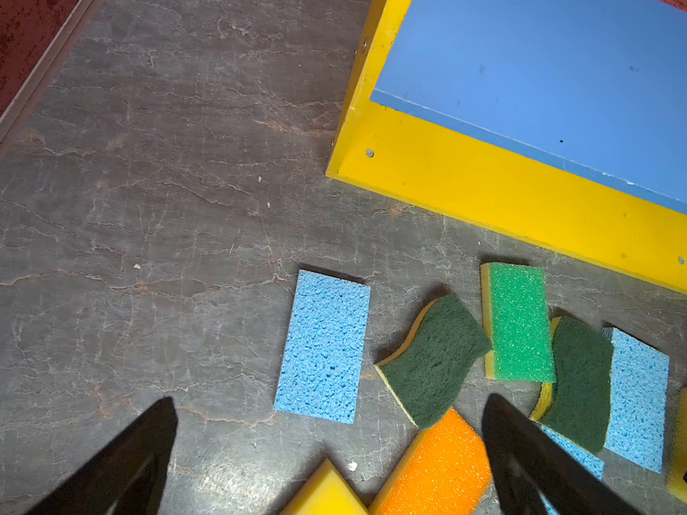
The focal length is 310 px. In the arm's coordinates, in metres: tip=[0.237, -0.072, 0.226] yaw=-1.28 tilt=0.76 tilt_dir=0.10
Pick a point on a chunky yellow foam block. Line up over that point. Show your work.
Chunky yellow foam block: pixel (324, 496)
Going straight down, the gripper lands at: (287, 359)
Error right in the picture ≈ 0.032 m
Error up in the picture ≈ -0.098 m
Picture right, in the arm's axes = (cos(yaw), sin(yaw)) = (cos(-1.28), sin(-1.28)) = (0.287, -0.958)
Picture up, in the arm's axes = (-sin(yaw), cos(yaw)) = (0.958, 0.287)
Move = error right · picture right + error up · picture up = 0.032 · (0.287, -0.958) + (-0.098) · (0.958, 0.287) = (-0.085, -0.059) m
Target = tip + move = (0.237, -0.072) + (-0.085, -0.059) = (0.152, -0.131) m
Distance to move = √((-0.085)² + (-0.059)²) = 0.103 m
Lined up before the move (within 0.02 m)? 0.103 ≥ 0.02, so no
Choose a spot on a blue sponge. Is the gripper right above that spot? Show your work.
Blue sponge: pixel (318, 383)
Going straight down, the gripper lands at: (287, 359)
Error right in the picture ≈ 0.029 m
Error up in the picture ≈ -0.020 m
Picture right, in the arm's axes = (cos(yaw), sin(yaw)) = (cos(-1.28), sin(-1.28)) = (0.287, -0.958)
Picture up, in the arm's axes = (-sin(yaw), cos(yaw)) = (0.958, 0.287)
Move = error right · picture right + error up · picture up = 0.029 · (0.287, -0.958) + (-0.020) · (0.958, 0.287) = (-0.011, -0.034) m
Target = tip + move = (0.237, -0.072) + (-0.011, -0.034) = (0.226, -0.106) m
Distance to move = √((-0.011)² + (-0.034)²) = 0.036 m
Lined up (within 0.02 m)? 0.036 ≥ 0.02, so no
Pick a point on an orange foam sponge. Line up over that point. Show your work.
Orange foam sponge: pixel (441, 477)
Going straight down, the gripper lands at: (287, 359)
Error right in the picture ≈ 0.141 m
Error up in the picture ≈ -0.098 m
Picture right, in the arm's axes = (cos(yaw), sin(yaw)) = (cos(-1.28), sin(-1.28)) = (0.287, -0.958)
Picture up, in the arm's axes = (-sin(yaw), cos(yaw)) = (0.958, 0.287)
Move = error right · picture right + error up · picture up = 0.141 · (0.287, -0.958) + (-0.098) · (0.958, 0.287) = (-0.053, -0.163) m
Target = tip + move = (0.237, -0.072) + (-0.053, -0.163) = (0.184, -0.235) m
Distance to move = √((-0.053)² + (-0.163)²) = 0.171 m
Lined up before the move (within 0.02 m)? 0.171 ≥ 0.02, so no
